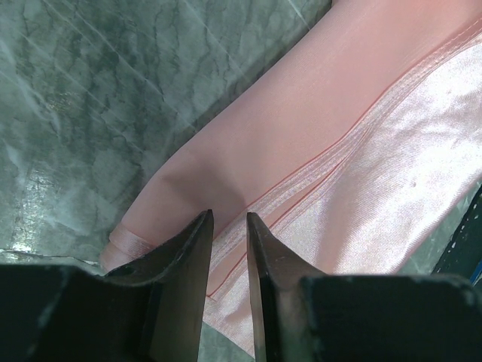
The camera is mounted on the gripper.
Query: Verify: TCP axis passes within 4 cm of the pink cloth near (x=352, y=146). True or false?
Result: false
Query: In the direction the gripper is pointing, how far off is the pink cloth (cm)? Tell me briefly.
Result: Something like 4.5 cm.
